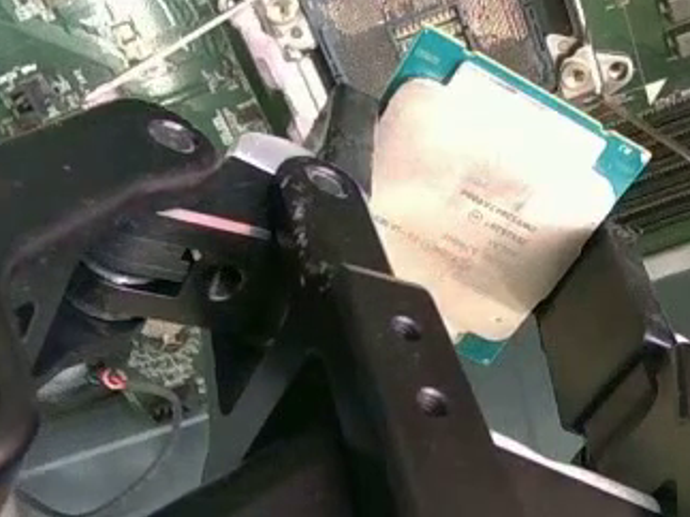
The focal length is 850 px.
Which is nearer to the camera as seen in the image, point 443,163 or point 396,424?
point 396,424

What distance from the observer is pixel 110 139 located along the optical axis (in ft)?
0.33

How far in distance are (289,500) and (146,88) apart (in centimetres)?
20.1

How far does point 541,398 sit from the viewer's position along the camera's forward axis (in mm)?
236

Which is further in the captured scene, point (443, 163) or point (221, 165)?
point (443, 163)

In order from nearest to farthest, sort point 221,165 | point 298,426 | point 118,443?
1. point 298,426
2. point 221,165
3. point 118,443

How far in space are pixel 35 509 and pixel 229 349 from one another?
21.2cm

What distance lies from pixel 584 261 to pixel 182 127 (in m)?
0.07

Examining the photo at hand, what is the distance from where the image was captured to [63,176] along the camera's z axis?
3.55 inches

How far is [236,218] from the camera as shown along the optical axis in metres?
0.11

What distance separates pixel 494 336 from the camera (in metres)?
0.15

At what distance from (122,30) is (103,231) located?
0.549ft

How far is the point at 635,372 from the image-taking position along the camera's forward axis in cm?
12.2

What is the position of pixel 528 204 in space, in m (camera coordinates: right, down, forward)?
(0.031, -0.009, 0.139)

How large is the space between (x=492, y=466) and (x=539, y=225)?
2.90 inches

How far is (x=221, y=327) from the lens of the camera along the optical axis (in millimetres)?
112

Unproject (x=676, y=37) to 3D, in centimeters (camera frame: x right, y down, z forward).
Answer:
(9.3, -6.2, 22.9)

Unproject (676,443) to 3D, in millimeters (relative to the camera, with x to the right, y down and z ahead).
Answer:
(41, 23, 101)

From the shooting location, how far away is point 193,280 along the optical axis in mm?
110

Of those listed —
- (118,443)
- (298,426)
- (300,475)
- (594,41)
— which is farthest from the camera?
(118,443)

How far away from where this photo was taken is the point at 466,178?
0.453ft

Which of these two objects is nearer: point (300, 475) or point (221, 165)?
point (300, 475)

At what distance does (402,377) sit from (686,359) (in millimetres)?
58
